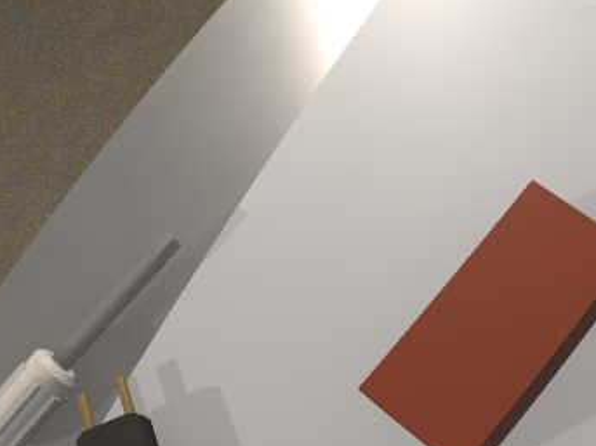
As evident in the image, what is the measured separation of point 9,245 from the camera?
1.453 meters

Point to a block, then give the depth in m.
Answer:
(501, 328), 0.232 m

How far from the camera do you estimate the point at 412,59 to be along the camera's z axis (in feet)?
1.079

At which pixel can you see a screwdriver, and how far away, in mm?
[54, 372], 296 mm

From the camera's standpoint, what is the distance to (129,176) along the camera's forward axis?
347 mm

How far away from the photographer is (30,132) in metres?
1.554

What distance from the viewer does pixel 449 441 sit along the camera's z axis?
8.78 inches

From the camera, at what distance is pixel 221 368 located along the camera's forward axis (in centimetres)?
29.7
